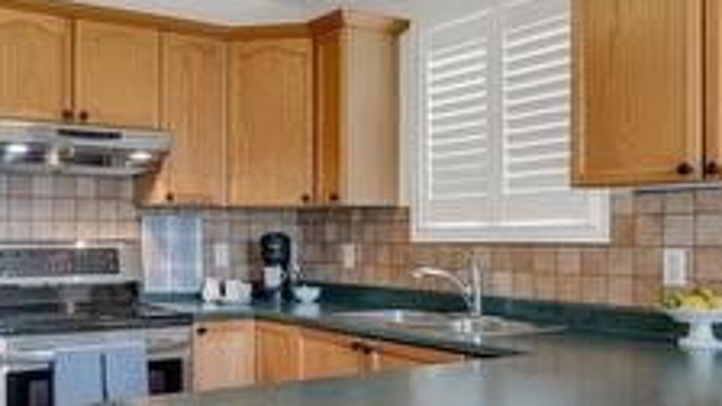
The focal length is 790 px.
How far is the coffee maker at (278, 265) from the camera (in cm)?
403.5
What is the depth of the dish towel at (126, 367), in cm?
304.7
